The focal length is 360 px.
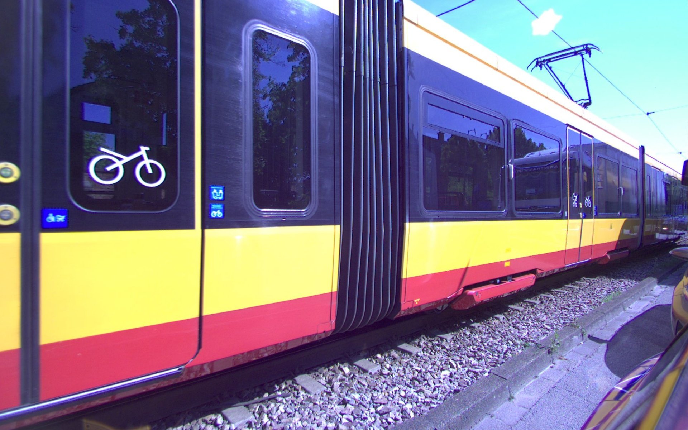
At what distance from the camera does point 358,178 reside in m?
2.97

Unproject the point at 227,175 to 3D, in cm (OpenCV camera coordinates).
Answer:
(-70, -21, 220)

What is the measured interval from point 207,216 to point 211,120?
0.60 m

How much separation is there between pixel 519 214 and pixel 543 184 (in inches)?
40.0

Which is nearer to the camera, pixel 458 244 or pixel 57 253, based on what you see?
pixel 57 253

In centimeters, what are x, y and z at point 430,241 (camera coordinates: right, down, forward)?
(91, 29, 356)

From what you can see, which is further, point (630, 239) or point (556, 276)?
point (630, 239)

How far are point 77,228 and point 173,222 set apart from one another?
1.40ft

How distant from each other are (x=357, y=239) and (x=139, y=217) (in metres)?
1.60

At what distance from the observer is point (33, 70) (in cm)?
164

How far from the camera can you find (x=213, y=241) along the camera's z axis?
90.4 inches

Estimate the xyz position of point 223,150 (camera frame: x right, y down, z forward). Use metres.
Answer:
(-0.73, -0.37, 2.25)

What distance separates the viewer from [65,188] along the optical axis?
1768 millimetres

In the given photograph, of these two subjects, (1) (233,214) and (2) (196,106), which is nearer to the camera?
(2) (196,106)

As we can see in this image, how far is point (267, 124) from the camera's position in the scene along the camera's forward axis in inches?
102

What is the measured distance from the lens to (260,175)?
253 centimetres

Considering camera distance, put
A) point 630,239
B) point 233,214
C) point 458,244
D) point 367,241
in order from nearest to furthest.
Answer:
1. point 233,214
2. point 367,241
3. point 458,244
4. point 630,239

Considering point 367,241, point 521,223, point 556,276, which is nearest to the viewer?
point 367,241

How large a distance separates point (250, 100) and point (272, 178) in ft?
1.78

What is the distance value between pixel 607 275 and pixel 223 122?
9376mm

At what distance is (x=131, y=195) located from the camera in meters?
1.87

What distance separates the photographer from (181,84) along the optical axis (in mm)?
2030

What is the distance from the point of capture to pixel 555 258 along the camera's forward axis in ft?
19.0
